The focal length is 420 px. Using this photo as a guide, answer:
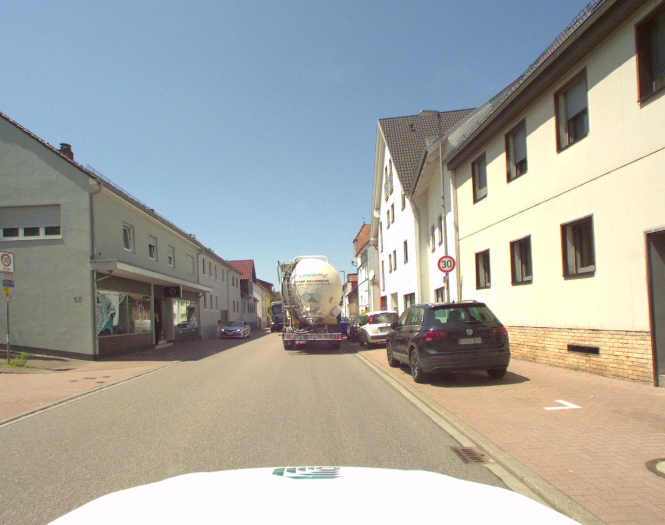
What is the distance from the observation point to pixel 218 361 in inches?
565

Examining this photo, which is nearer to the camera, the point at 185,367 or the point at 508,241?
the point at 508,241

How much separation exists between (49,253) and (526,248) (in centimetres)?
1584

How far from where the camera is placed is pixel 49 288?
14561 millimetres

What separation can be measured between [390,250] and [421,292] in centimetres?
767

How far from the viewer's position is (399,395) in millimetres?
7437

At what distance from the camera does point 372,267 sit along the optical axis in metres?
38.5

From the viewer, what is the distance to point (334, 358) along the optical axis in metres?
14.2

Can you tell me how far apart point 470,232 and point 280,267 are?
7.01 m

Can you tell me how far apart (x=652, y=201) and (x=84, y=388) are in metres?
11.5

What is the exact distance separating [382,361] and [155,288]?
14140 mm

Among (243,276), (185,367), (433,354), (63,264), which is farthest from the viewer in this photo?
(243,276)

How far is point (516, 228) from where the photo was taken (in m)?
11.3

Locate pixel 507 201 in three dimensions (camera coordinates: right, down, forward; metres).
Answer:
(4.61, -1.54, 11.77)

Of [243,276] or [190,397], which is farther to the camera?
[243,276]

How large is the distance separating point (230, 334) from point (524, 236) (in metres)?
24.3

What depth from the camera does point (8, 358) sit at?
1284cm

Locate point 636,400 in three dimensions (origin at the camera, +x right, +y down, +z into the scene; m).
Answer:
(4.31, 1.98, 6.13)

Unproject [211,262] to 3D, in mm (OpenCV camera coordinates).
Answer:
(-10297, 7, 34551)

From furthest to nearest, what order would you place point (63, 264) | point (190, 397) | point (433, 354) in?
point (63, 264), point (433, 354), point (190, 397)

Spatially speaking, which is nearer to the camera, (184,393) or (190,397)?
(190,397)

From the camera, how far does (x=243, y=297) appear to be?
162ft

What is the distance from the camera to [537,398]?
21.5 feet
